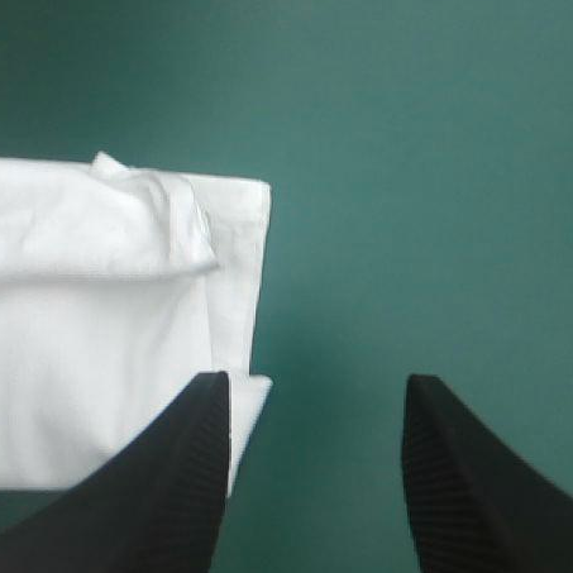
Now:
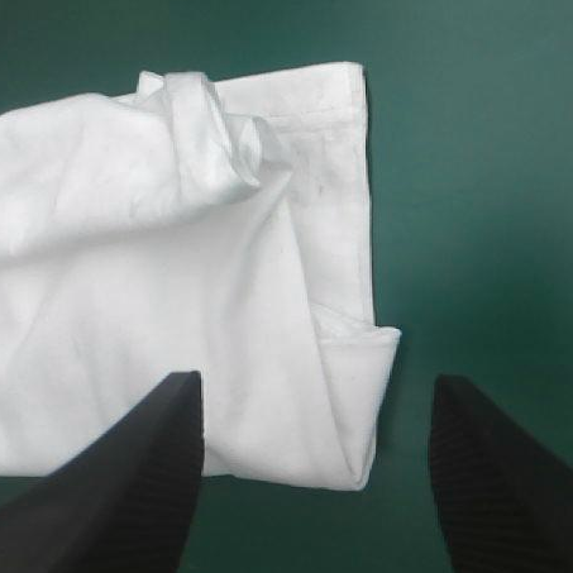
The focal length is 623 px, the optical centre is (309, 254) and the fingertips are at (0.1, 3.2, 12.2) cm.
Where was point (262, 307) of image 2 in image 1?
[172, 352]
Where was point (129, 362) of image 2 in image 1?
[50, 385]
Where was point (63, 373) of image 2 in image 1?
out of view
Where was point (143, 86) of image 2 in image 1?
[103, 166]
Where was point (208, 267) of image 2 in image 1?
[137, 316]
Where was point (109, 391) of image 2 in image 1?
[20, 409]
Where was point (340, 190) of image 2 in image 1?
[239, 272]
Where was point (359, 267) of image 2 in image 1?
[245, 331]
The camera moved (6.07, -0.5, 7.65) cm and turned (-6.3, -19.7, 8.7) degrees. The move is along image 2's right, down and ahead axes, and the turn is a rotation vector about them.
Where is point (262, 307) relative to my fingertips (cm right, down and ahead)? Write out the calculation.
Match in image 1: (172, 352)
Lens distortion: small
Without the rotation = (172, 352) rotated by (6.3, 19.7, -8.7) degrees = (399, 284)
Shift in x = 399 - 262 = 137 px
Pixels from centre = 399 - 309 = 90 px
Depth = (focal length * move right - pixels from centre * move ahead) / shift = (623 * 6.07 - 90 * 7.65) / 137 = (3781.61 - 688.5) / 137 = 3093.11 / 137 = 22.6 cm
Right of the camera = (x - centre x) * depth / focal length = (262 - 309) * 22.6 / 623 = -1.7 cm
Down from the camera = (y - centre y) * depth / focal length = (307 - 254) * 22.6 / 623 = 1.9 cm
From the fingertips = (right, down, depth) - fingertips = (-1.7, 1.9, 22.6) - (0.1, 3.2, 12.2) = (-1.8, -1.3, 10.4) cm
If I closed now, would that point be between the fingertips? no
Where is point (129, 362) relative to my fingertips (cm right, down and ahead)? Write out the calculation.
Match in image 1: (50, 385)
Lens distortion: small
Without the rotation = (50, 385) rotated by (6.3, 19.7, -8.7) degrees = (295, 326)
Shift in x = 295 - 129 = 166 px
Pixels from centre = 295 - 309 = -14 px
Depth = (focal length * move right - pixels from centre * move ahead) / shift = (623 * 6.07 - (-14) * 7.65) / 166 = (3781.61 - (-107.1)) / 166 = 3888.71 / 166 = 23.4 cm
Right of the camera = (x - centre x) * depth / focal length = (129 - 309) * 23.4 / 623 = -6.8 cm
Down from the camera = (y - centre y) * depth / focal length = (362 - 254) * 23.4 / 623 = 4.1 cm
From the fingertips = (right, down, depth) - fingertips = (-6.8, 4.1, 23.4) - (0.1, 3.2, 12.2) = (-6.9, 0.9, 11.2) cm
If I closed now, would that point be between the fingertips? no
